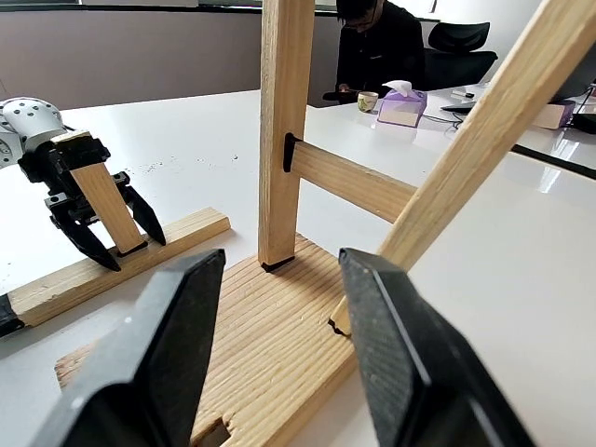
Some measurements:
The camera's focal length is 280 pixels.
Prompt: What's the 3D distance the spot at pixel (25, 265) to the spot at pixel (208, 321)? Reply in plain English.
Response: The real-world distance between the spot at pixel (25, 265) and the spot at pixel (208, 321) is approximately 12.4 in.

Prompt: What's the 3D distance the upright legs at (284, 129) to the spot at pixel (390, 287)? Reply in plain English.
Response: The real-world distance between the upright legs at (284, 129) and the spot at pixel (390, 287) is approximately 6.7 in.

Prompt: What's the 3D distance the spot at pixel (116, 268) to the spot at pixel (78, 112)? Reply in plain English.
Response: The real-world distance between the spot at pixel (116, 268) and the spot at pixel (78, 112) is approximately 24.2 in.

